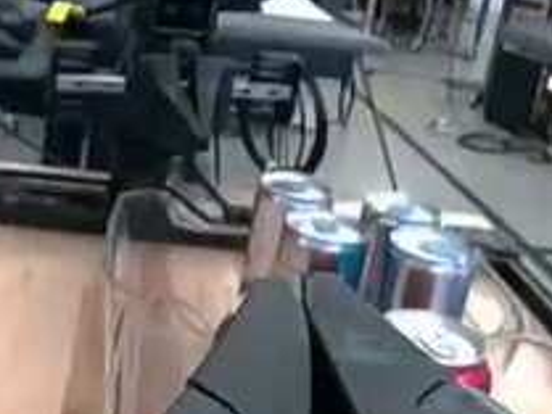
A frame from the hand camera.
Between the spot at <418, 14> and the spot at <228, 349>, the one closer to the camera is the spot at <228, 349>.
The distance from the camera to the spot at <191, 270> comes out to 76.4 centimetres.
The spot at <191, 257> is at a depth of 79.0 centimetres.
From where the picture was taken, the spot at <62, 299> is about 67.0 centimetres away.
